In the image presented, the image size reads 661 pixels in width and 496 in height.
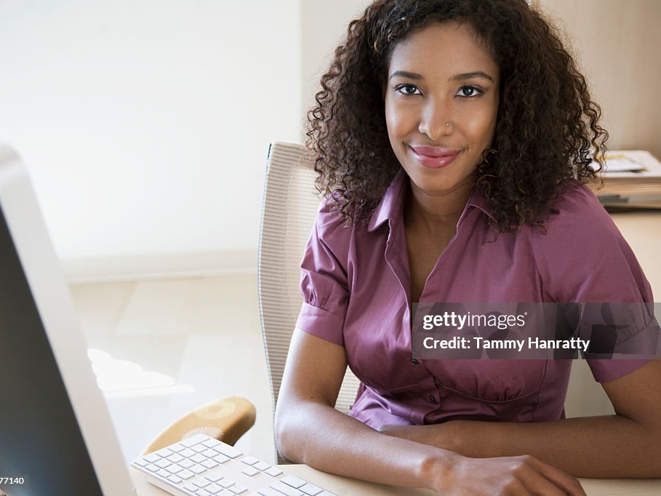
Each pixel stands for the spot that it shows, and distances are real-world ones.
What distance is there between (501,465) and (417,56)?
60cm

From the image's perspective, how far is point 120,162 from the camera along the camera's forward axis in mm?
3211

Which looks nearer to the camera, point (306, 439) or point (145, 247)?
point (306, 439)

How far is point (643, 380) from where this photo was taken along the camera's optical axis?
1.04 metres

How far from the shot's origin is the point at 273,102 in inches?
126

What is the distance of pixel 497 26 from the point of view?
1.15 m

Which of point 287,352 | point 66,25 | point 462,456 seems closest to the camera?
point 462,456

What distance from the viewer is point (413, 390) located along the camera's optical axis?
1233mm

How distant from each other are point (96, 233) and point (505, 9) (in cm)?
249

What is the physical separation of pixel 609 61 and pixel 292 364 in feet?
5.21

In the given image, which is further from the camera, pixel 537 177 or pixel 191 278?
pixel 191 278

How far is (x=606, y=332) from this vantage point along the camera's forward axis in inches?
42.0

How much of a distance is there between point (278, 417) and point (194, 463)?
9.0 inches

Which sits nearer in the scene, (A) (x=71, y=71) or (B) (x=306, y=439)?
(B) (x=306, y=439)

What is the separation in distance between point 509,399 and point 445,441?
173 mm

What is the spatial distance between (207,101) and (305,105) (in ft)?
2.32

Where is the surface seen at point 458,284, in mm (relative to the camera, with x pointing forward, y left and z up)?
(1180, -190, -54)

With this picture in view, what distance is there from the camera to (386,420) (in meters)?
1.27

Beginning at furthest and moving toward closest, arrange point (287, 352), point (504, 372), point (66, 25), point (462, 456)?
point (66, 25)
point (287, 352)
point (504, 372)
point (462, 456)

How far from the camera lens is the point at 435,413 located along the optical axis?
4.00ft

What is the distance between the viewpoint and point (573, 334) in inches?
44.8

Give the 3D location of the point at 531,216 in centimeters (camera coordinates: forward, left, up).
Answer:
(114, -29, 5)

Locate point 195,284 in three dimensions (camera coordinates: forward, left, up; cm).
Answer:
(327, 56, -15)
